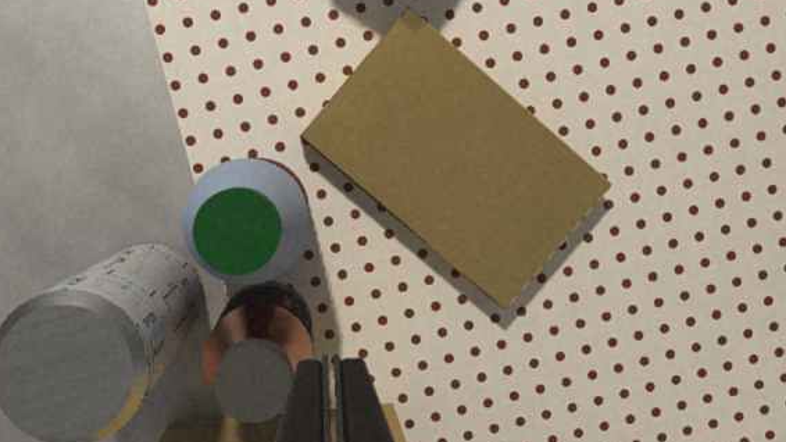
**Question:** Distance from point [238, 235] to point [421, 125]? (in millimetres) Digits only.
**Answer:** 135

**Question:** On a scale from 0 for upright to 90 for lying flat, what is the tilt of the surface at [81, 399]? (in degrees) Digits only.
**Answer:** 90

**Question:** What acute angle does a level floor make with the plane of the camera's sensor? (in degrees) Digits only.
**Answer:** 9

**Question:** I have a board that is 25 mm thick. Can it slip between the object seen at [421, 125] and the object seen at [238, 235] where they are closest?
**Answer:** No

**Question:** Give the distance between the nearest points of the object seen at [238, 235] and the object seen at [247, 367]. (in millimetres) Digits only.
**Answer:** 13

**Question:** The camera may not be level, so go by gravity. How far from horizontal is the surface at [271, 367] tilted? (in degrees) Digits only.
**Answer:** 0

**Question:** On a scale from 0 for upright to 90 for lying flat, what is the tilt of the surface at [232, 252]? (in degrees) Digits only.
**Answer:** 90

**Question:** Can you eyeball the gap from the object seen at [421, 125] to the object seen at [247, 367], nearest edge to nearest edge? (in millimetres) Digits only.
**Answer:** 61

